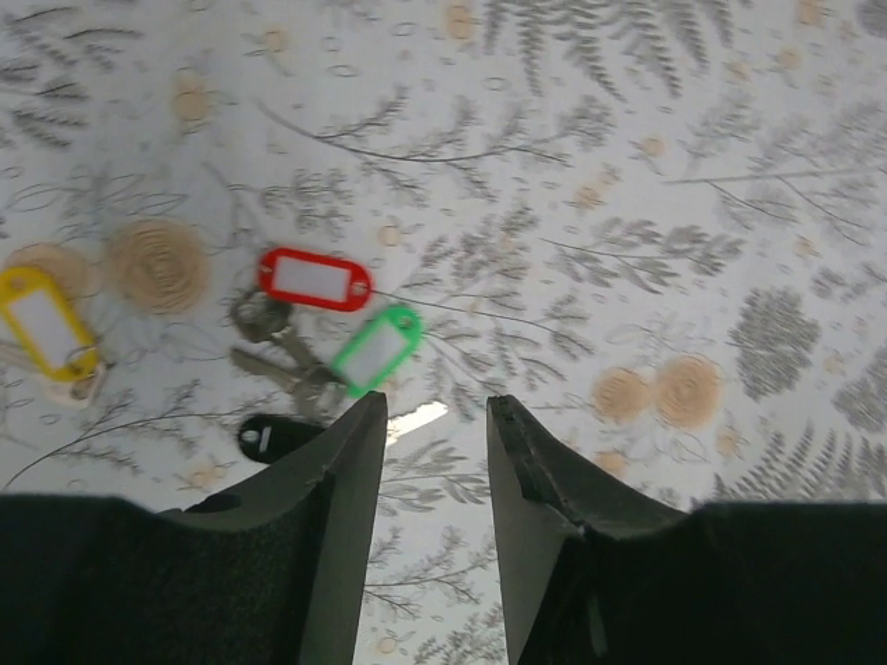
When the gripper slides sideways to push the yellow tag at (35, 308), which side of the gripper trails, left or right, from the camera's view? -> right
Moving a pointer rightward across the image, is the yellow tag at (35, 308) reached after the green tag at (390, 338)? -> no
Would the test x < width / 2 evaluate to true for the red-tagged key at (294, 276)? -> yes
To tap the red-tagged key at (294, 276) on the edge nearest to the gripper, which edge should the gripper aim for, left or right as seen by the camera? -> right
